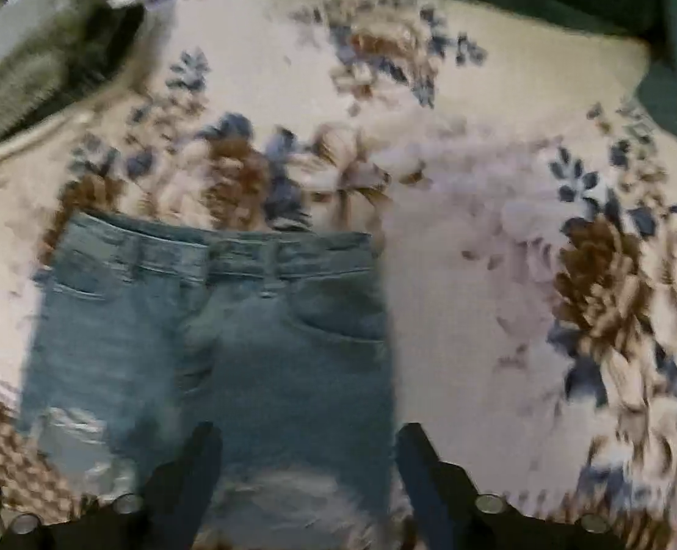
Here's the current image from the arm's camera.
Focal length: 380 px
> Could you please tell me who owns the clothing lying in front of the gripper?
Sorry, the photo can't show who owns it.
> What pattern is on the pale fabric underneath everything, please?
A floral print
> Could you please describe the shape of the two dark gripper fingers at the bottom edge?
Tapered, with rounded tips
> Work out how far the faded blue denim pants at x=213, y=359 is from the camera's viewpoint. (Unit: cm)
29.5
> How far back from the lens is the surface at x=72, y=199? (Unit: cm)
35.5
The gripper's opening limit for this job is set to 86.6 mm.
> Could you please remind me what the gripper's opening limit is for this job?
The gripper's opening limit is set to 86.6 mm.
